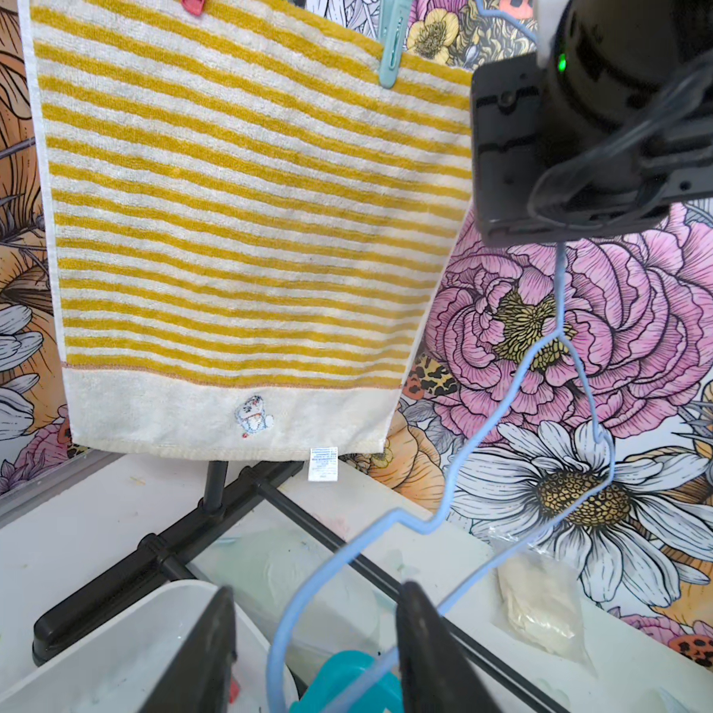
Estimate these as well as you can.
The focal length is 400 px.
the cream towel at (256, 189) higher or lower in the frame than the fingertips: higher
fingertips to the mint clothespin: 32cm
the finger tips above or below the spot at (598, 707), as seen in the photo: above
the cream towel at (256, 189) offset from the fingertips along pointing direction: 26cm
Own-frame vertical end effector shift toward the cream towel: up
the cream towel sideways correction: left by 5cm
